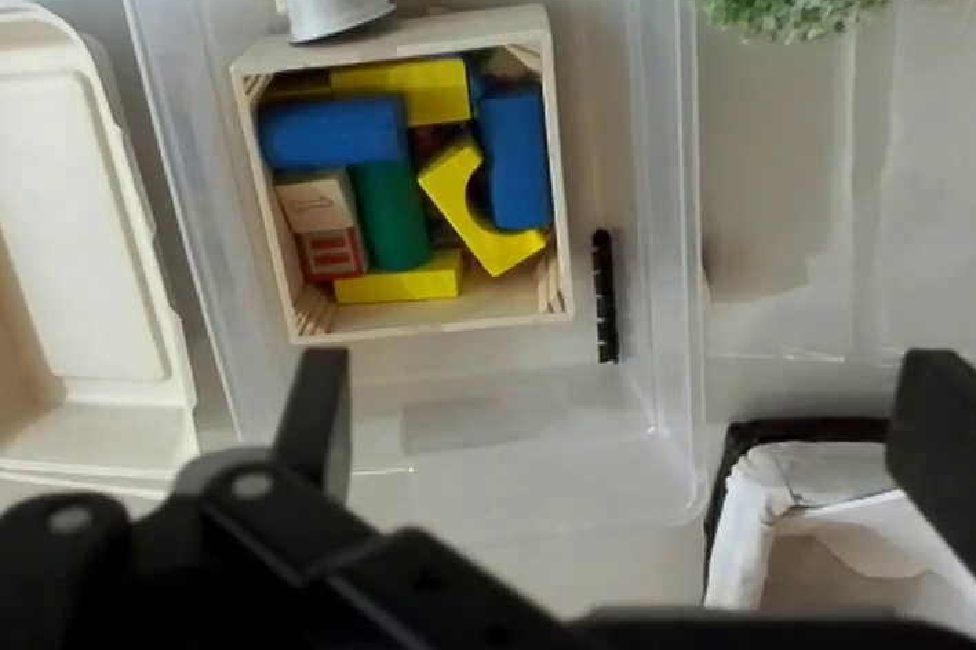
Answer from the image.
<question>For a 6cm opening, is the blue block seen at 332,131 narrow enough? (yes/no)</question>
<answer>Yes</answer>
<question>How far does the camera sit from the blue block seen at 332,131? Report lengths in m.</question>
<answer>0.432m</answer>
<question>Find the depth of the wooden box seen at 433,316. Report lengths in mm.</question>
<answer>477mm</answer>
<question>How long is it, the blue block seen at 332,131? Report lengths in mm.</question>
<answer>62mm</answer>
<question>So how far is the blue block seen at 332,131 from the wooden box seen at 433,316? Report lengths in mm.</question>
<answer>101mm</answer>
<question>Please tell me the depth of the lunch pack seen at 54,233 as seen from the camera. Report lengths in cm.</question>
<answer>50.9cm</answer>
